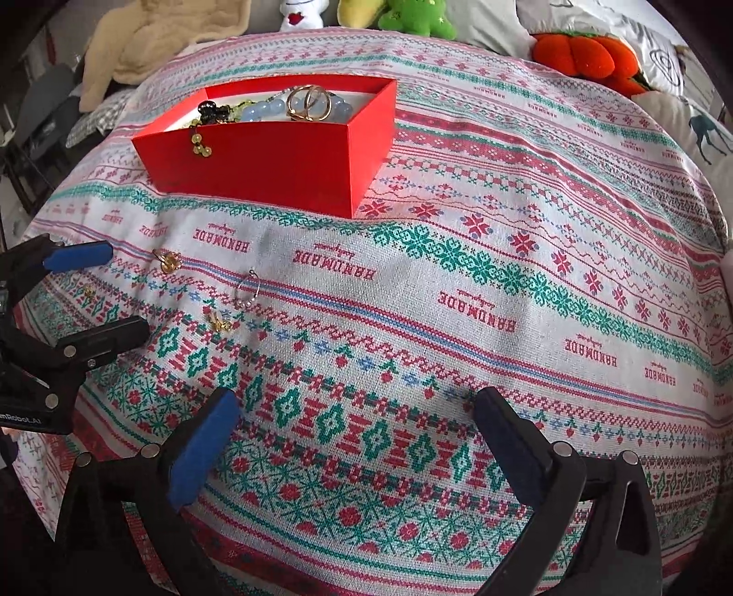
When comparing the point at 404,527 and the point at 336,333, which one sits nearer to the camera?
the point at 404,527

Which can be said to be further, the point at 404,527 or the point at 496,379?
the point at 496,379

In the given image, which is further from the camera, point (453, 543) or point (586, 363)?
point (586, 363)

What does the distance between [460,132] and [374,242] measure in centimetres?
15.2

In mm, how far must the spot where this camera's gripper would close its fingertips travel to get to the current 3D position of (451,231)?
91

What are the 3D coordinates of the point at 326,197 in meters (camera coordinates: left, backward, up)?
(0.017, -0.142, 0.060)

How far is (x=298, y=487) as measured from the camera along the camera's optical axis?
8.5 cm

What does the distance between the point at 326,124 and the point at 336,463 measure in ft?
0.45

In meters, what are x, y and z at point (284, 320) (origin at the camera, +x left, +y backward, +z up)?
(0.033, -0.123, -0.005)

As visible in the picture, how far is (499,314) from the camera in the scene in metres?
0.12

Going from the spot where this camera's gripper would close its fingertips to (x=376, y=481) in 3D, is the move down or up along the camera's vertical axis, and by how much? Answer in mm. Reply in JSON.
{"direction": "down", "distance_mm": 25}

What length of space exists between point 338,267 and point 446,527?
0.398 feet

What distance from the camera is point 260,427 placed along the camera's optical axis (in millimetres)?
99

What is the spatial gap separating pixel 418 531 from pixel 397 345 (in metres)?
0.08

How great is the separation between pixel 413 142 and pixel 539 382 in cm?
18.9

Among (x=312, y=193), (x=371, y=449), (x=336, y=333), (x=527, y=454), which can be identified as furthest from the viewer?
(x=312, y=193)

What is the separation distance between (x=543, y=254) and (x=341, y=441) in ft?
0.46

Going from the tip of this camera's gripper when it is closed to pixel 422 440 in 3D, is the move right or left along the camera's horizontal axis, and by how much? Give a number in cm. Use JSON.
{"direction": "right", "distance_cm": 2.3}

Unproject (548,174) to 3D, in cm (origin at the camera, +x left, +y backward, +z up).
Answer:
(-14.8, -16.3, 10.5)

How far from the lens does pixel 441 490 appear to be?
86mm

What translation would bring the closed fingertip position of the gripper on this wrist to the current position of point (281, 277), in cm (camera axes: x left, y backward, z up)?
(3.9, -0.4, 5.2)

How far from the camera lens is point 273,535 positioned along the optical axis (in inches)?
2.96

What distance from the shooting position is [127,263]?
146 millimetres

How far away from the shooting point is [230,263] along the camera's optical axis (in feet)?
0.46

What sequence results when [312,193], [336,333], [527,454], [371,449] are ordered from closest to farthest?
[527,454], [371,449], [336,333], [312,193]

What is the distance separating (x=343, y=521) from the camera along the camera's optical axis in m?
0.08

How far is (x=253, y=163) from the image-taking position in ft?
0.43
